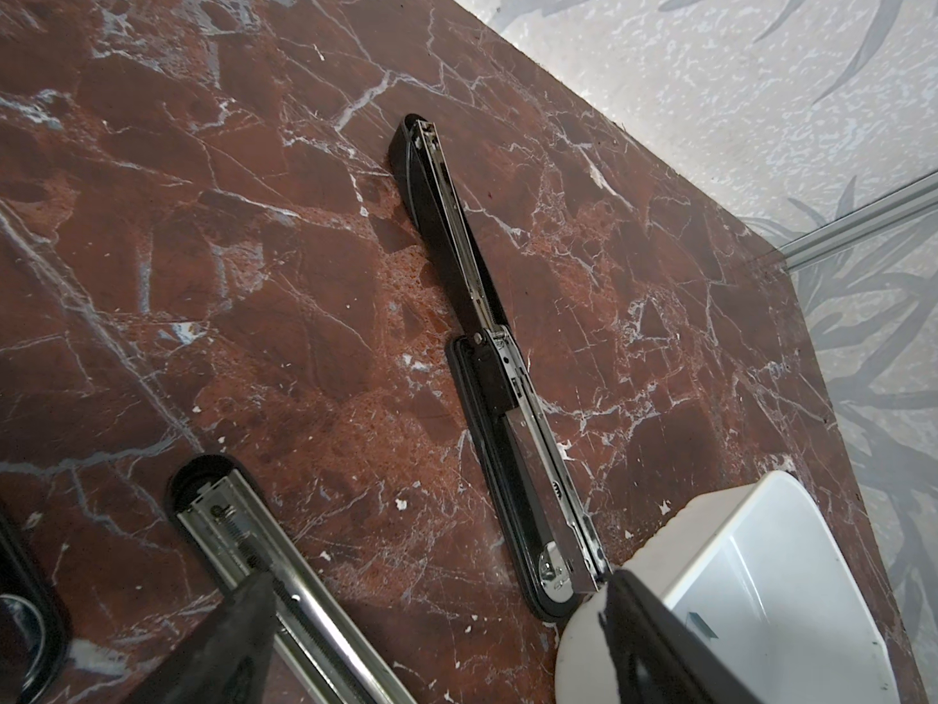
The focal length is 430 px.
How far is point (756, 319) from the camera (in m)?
0.533
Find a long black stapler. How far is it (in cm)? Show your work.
Location: (563, 570)
Endpoints: (392, 141), (576, 606)
Size in the image = sqrt((576 - 392)^2 + (606 - 141)^2) = 500 px
Real size: about 28.3 cm
Depth = focal length * real size / size in the image = 430 * 28.3 / 500 = 24.3 cm
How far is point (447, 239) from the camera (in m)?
0.255
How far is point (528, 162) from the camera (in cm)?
37.6
